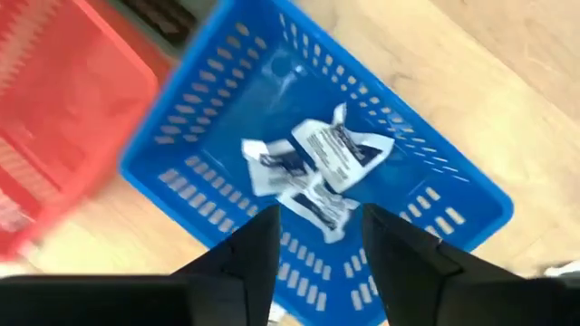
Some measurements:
**how far from the blue tray located at (x=208, y=189) are the gripper tips right now
A. 3.5in B. 1.9in**
A

